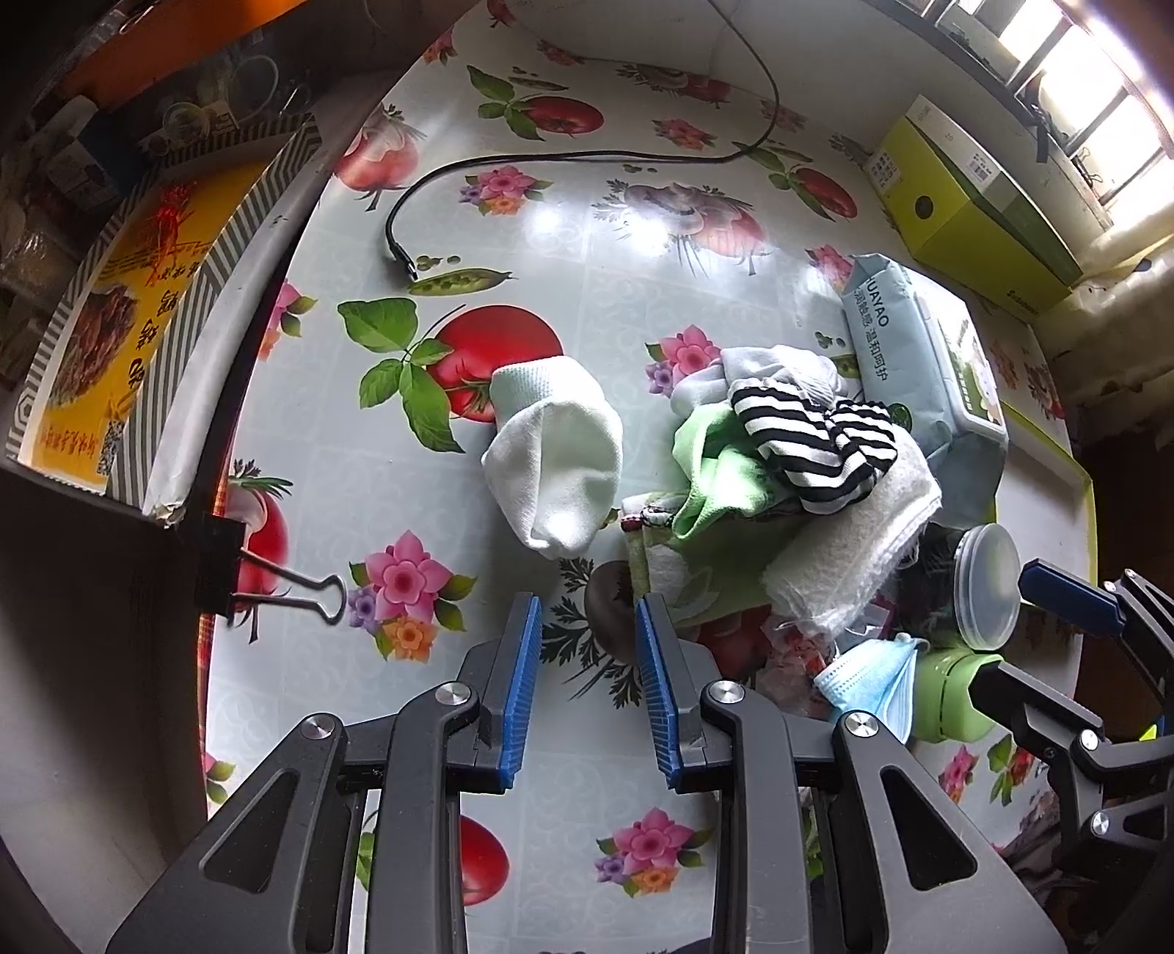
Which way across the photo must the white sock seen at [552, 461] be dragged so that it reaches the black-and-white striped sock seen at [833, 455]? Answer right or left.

Right.

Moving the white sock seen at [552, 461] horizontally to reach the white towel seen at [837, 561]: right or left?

Right.

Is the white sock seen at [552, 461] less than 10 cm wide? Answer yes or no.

Yes.

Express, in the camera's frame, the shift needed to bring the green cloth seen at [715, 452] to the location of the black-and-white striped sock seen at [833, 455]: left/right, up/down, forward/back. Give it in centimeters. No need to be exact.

5 cm to the right / 0 cm down / 1 cm back.

